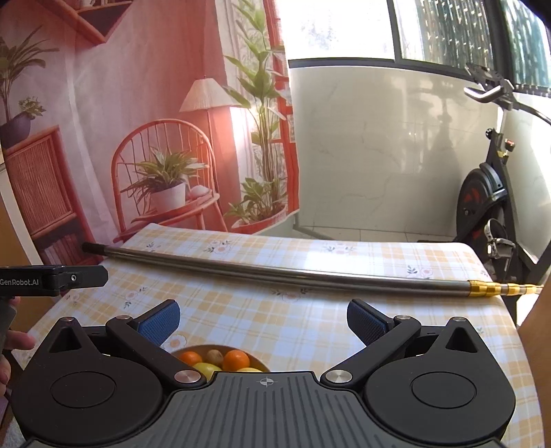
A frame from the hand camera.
Report the point-to-point distance between the printed backdrop at <138, 138> and the brownish kiwi-like fruit at <215, 356>.
a) 154 centimetres
b) 322 centimetres
c) 74 centimetres
d) 35 centimetres
-> c
Given the surface at <450, 159> and the brownish kiwi-like fruit at <215, 356>, return the one closer to the camera.
a) the brownish kiwi-like fruit at <215, 356>
b) the surface at <450, 159>
-> a
Tell me if the printed backdrop at <138, 138> is nearer to the camera than 100 centimetres.
a) Yes
b) No
-> a
distance from camera to the surface at <159, 274>?
a) 28 centimetres
b) 53 centimetres
-> b
Need the camera-distance difference: the surface at <276, 306> minus the surface at <82, 339>.
a) 35 centimetres
b) 68 centimetres
-> a
